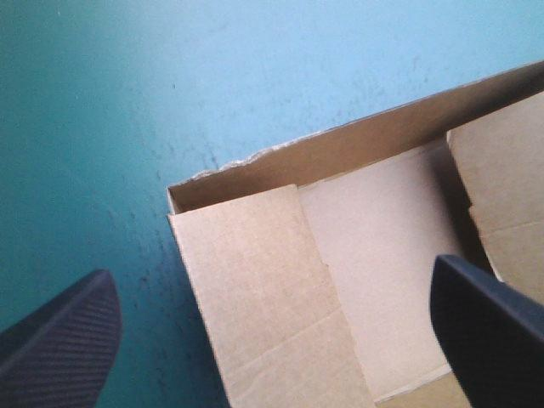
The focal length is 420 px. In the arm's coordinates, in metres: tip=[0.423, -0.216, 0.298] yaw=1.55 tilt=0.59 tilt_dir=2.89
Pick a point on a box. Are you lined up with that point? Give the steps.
Box: at (255, 280)
Where the gripper would land: (241, 284)
Error right in the image ~ 0.008 m
Error up in the image ~ 0.001 m
Image right, in the arm's axes = (cos(yaw), sin(yaw)) = (cos(1.55), sin(1.55)) = (0.021, 1.000)
Image up, in the arm's axes = (-sin(yaw), cos(yaw)) = (-1.000, 0.021)
Move = error right * image right + error up * image up = 0.008 * (0.021, 1.000) + 0.001 * (-1.000, 0.021) = (-0.001, 0.008) m
Target = tip + move = (0.423, -0.216) + (-0.001, 0.008) = (0.422, -0.208) m
Distance to move = sqrt((-0.001)**2 + 0.008**2) = 0.008 m
Lined up (within 0.02 m)? 0.008 < 0.02, so yes
